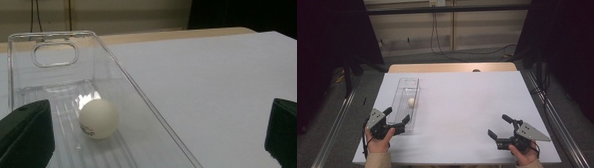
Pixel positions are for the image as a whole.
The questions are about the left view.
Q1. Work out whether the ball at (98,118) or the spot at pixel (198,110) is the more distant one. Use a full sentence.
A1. Comparing the ball at (98,118) with the spot at pixel (198,110), the object at greater depth is the spot at pixel (198,110).

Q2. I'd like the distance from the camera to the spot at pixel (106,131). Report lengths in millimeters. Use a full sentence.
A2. Looking through the camera, the spot at pixel (106,131) is about 228 mm away.

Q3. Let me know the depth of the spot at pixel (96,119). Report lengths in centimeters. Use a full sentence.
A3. The distance from the camera to the spot at pixel (96,119) is 22.4 cm.

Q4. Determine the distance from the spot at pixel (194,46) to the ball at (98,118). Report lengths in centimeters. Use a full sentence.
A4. The spot at pixel (194,46) and the ball at (98,118) are 33.7 cm apart.

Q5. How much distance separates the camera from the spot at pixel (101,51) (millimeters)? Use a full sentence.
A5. From where the picture was taken, the spot at pixel (101,51) is about 273 mm away.

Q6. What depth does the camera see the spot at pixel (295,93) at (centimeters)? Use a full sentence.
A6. From the viewpoint of this photo, the spot at pixel (295,93) is 38.3 cm away.

